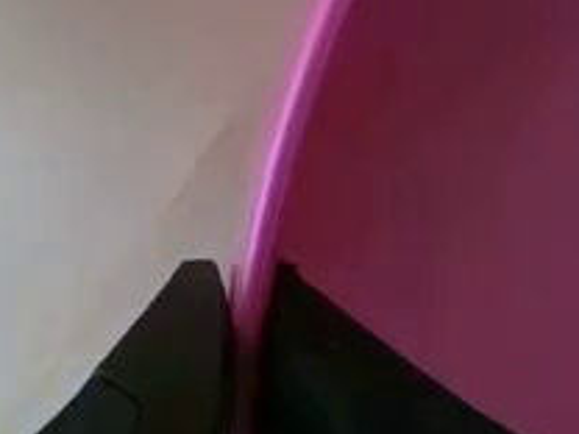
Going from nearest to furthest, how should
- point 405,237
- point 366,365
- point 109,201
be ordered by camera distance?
point 366,365, point 405,237, point 109,201

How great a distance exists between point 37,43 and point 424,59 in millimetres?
57

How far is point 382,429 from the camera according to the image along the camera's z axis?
69 millimetres

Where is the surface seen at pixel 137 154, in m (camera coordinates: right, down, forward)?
(-0.025, -0.010, 0.144)

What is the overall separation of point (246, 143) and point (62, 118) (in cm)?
3.0

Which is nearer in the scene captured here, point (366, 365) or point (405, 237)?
point (366, 365)

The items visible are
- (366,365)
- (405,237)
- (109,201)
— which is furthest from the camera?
(109,201)

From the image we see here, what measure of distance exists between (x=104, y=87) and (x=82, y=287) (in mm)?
37

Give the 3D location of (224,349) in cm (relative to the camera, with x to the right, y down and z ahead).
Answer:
(-0.6, 1.2, 8.3)

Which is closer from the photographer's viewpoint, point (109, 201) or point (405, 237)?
point (405, 237)

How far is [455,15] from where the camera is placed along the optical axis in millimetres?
119

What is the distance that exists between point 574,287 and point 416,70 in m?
0.05

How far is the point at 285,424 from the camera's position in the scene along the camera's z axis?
0.08m

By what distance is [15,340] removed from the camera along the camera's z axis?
156 millimetres

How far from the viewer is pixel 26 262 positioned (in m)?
0.15

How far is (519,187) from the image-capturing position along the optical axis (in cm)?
13.6

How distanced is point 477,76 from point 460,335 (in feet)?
0.13

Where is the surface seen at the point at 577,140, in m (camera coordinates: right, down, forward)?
(0.041, -0.011, 0.138)

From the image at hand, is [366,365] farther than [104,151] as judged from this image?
No

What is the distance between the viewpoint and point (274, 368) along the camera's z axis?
0.09 metres

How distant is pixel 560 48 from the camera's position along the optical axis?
0.425 ft

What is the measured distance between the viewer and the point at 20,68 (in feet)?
0.44

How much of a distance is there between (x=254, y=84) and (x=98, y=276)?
0.04 meters
